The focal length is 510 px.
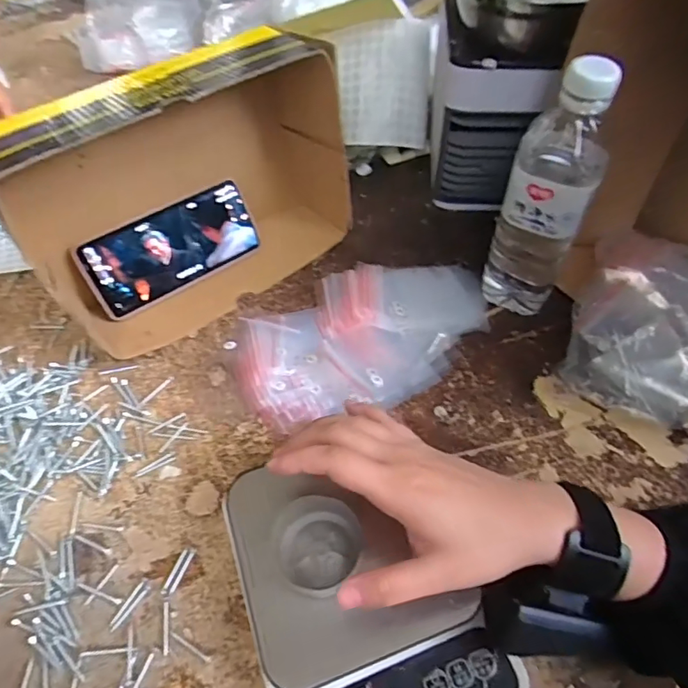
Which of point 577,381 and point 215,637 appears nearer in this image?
point 215,637

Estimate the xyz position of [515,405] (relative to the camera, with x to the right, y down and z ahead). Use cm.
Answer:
(14.4, 5.2, 43.1)

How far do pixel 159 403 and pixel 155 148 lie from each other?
0.23 meters

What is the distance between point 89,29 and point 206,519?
29.39 inches

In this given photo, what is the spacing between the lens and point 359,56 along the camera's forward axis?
23.18 inches

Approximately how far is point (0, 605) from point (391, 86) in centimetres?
61.1

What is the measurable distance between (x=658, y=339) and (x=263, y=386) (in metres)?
0.33

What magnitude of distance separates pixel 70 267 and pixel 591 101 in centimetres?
43.4

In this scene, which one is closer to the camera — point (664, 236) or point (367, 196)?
point (664, 236)

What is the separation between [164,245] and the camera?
487 mm

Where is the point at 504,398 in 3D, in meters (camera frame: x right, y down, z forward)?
(0.137, 0.046, 0.435)

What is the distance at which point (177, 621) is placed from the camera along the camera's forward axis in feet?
1.11

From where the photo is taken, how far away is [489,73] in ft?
1.49

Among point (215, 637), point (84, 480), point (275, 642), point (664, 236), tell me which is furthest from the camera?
point (664, 236)

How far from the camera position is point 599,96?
331mm

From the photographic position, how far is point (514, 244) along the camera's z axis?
433mm

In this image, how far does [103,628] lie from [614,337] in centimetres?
43.7

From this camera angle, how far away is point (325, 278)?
51.8cm

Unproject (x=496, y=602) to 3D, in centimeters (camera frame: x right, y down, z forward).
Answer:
(9.1, 15.4, 30.3)

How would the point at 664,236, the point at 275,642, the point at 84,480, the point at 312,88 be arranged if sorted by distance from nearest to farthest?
1. the point at 275,642
2. the point at 84,480
3. the point at 312,88
4. the point at 664,236

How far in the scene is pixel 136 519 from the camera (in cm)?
38.1

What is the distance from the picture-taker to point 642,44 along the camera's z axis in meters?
0.44

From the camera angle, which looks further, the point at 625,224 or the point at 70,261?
the point at 625,224
